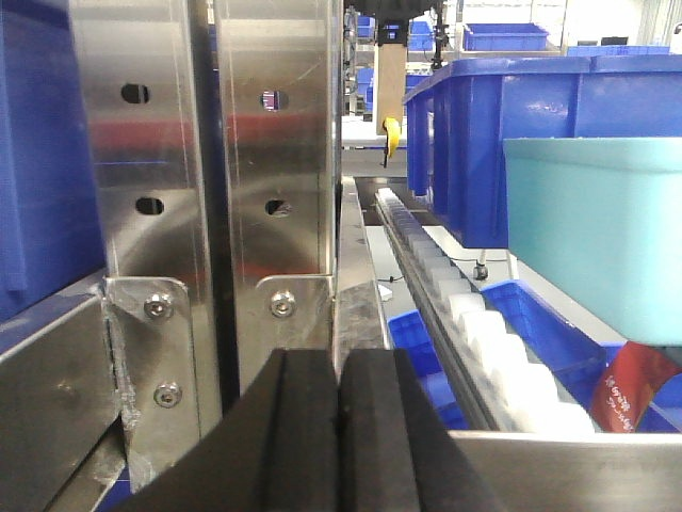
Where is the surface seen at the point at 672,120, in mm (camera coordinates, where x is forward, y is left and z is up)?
(459, -300, 98)

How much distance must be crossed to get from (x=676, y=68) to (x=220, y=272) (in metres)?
0.408

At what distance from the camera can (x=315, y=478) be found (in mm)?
75

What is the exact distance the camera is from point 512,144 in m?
0.457

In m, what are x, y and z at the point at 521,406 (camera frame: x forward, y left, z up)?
(0.248, -0.091, -0.082)

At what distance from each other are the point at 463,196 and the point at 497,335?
23.5 cm

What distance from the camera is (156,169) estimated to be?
233mm

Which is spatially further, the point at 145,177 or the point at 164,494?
the point at 145,177

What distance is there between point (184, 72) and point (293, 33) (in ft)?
0.159

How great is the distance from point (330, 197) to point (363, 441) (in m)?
0.174

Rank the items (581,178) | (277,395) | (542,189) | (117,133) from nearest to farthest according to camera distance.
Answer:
(277,395) < (117,133) < (581,178) < (542,189)

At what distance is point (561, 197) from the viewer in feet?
1.196

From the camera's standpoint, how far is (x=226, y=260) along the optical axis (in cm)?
25.4

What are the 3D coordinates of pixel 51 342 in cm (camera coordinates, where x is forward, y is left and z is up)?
(23.8, 12.4, -5.0)

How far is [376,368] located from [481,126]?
1.378 feet

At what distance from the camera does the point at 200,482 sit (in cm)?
7.2

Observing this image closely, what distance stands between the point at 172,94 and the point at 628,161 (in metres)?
0.221

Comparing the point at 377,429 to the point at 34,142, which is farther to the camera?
the point at 34,142

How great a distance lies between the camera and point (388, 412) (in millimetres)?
90

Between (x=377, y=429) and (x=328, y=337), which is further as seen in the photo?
(x=328, y=337)

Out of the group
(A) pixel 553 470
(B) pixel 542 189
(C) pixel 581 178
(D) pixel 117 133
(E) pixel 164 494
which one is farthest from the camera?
(B) pixel 542 189

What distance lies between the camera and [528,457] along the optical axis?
162mm

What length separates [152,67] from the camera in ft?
0.731
